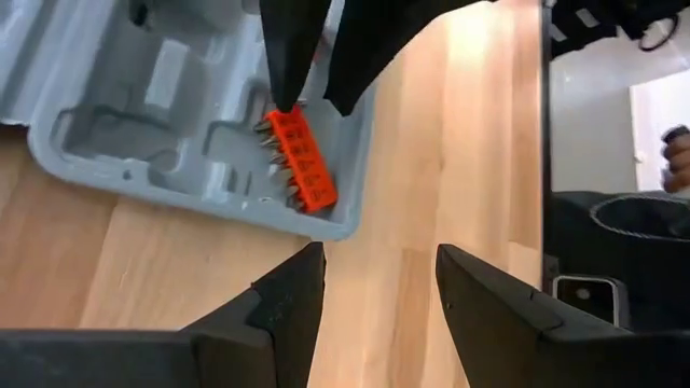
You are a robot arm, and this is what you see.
Of pixel 46,243 and pixel 472,125, the one with the larger depth is pixel 472,125.
Of pixel 418,303 and pixel 225,64, the one with the larger depth is pixel 418,303.
Measured from the camera, pixel 140,191 is 0.114 m away.
